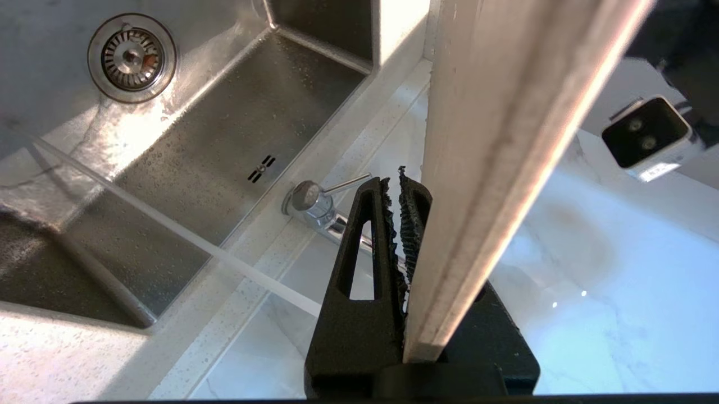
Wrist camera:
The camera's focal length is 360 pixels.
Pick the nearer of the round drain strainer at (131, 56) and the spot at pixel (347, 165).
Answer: round drain strainer at (131, 56)
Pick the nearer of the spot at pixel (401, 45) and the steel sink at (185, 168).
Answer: steel sink at (185, 168)
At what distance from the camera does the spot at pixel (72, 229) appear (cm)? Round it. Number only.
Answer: 49
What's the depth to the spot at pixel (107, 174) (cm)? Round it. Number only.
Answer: 51
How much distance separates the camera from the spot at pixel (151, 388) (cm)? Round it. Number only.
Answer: 48
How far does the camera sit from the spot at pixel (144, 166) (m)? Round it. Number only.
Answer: 0.53
